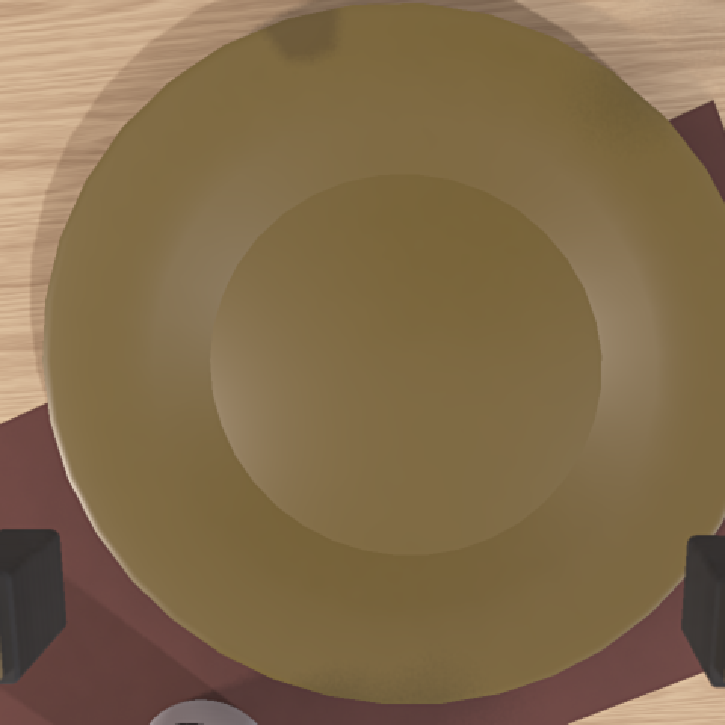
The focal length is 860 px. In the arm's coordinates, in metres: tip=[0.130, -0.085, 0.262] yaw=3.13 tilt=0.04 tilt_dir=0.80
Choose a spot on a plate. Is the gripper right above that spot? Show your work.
Plate: pixel (402, 352)
Where the gripper would land: (430, 355)
Gap right in the image ~ -0.010 m
Gap up in the image ~ 0.001 m
Image right, in the arm's axes = (cos(yaw), sin(yaw)) = (cos(3.13), sin(3.13)) = (-1.000, 0.012)
Image up, in the arm's axes = (-sin(yaw), cos(yaw)) = (-0.012, -1.000)
Move = gap right * image right + gap up * image up = -0.010 * (-1.000, 0.012) + 0.001 * (-0.012, -1.000) = (0.010, -0.001) m
Goal = tip + move = (0.130, -0.085) + (0.010, -0.001) = (0.140, -0.086) m
Distance to move = sqrt(0.010**2 + (-0.001)**2) = 0.010 m
Lined up (within 0.02 m)? 0.010 < 0.02, so yes
